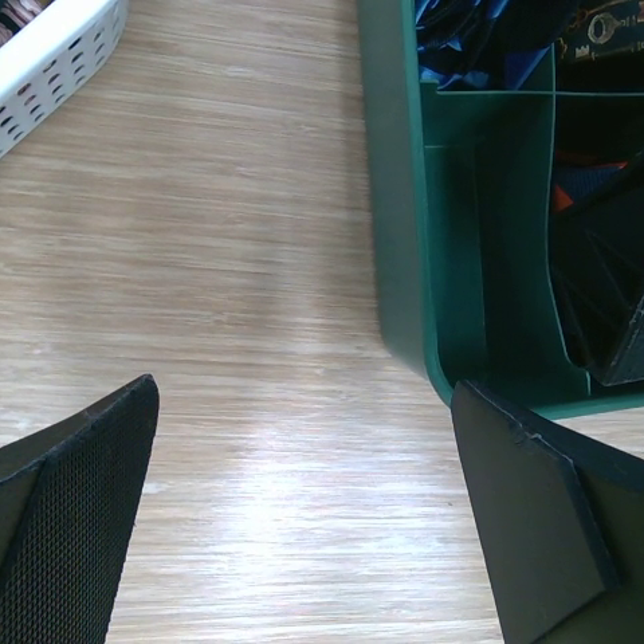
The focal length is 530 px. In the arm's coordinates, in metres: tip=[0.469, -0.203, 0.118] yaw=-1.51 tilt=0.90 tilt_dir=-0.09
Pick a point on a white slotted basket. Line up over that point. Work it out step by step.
White slotted basket: pixel (11, 94)
Spot straight below the gripper: (272, 365)
Error right in the image: about -0.083 m
Error up in the image: about 0.084 m
Image right, in the arm's axes = (cos(yaw), sin(yaw)) = (cos(-1.51), sin(-1.51)) = (0.061, -0.998)
Image up, in the arm's axes = (-sin(yaw), cos(yaw)) = (0.998, 0.061)
Move = error right * image right + error up * image up = -0.083 * (0.061, -0.998) + 0.084 * (0.998, 0.061) = (0.079, 0.088) m
New position = tip + move = (0.469, -0.203) + (0.079, 0.088) = (0.548, -0.115) m
Length of the move = sqrt(0.079^2 + 0.088^2) = 0.118 m
Already lined up (within 0.02 m)? 0.118 >= 0.02, so no
